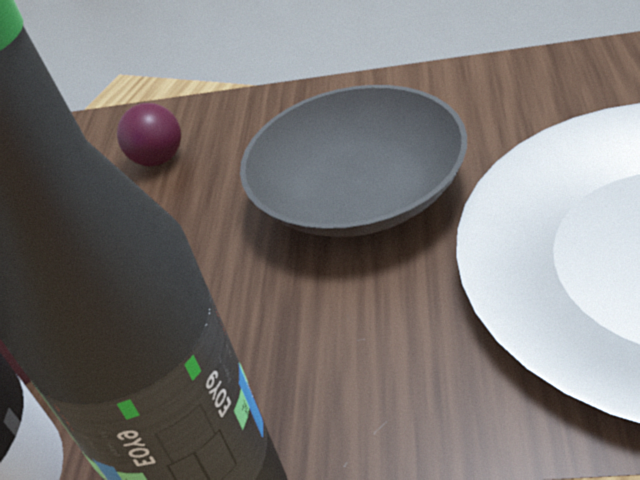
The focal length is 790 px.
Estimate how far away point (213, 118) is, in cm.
53.6
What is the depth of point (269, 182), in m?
0.447
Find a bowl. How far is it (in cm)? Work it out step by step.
Pixel: (354, 159)
Opposite edges: (241, 180), (466, 142)
Apparent size = √((466 − 241)² + (180 − 142)²) = 228 px
Real size ≈ 12.2 cm
Distance from the camera = focal length × real size / apparent size = 790 × 12.2 / 228 = 42.3 cm
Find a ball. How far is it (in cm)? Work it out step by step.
Pixel: (149, 134)
Opposite edges: (117, 135), (180, 135)
Apparent size = 180 − 117 = 63 px
Real size ≈ 3.8 cm
Distance from the camera = focal length × real size / apparent size = 790 × 3.8 / 63 = 47.7 cm
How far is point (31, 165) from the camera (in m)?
0.188
